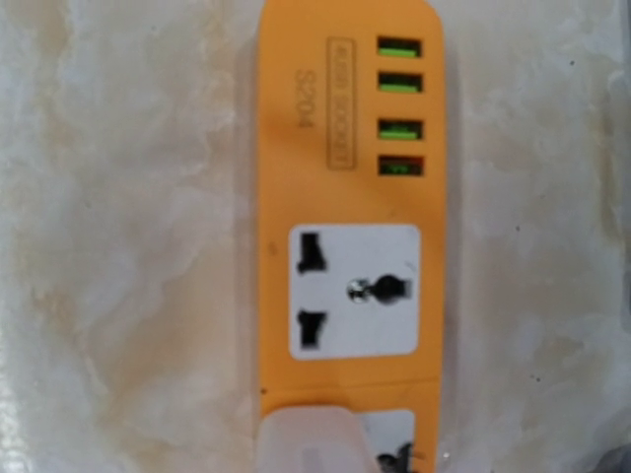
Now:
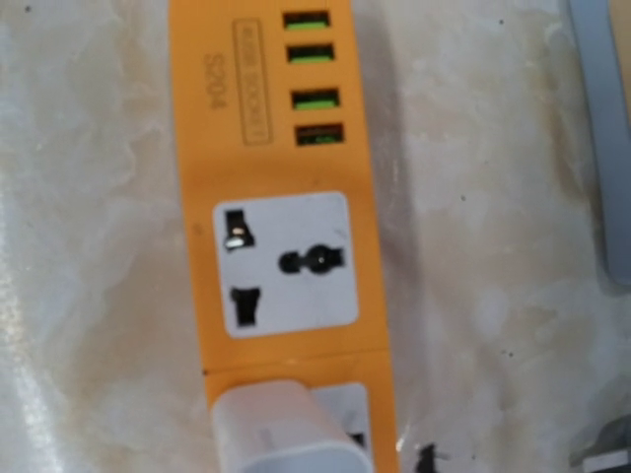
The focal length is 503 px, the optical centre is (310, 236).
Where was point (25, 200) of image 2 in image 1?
[85, 178]
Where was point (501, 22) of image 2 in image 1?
[572, 63]
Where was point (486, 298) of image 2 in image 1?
[524, 325]
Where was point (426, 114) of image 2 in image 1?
[495, 144]
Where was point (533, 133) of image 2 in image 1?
[586, 174]
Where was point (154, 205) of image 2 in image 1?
[224, 200]
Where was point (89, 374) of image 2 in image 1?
[135, 365]
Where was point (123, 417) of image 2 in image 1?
[166, 411]
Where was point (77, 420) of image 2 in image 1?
[117, 410]
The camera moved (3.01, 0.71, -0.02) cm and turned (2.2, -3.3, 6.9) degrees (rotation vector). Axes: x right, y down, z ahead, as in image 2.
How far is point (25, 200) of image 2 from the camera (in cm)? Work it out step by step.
Match in image 1: (85, 178)
Lens distortion: too large to triangulate
Depth by eye ≈ 14.6 cm
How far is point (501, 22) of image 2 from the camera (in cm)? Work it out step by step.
Match in image 1: (572, 63)
Lens distortion: too large to triangulate
Depth by eye ≈ 16.6 cm
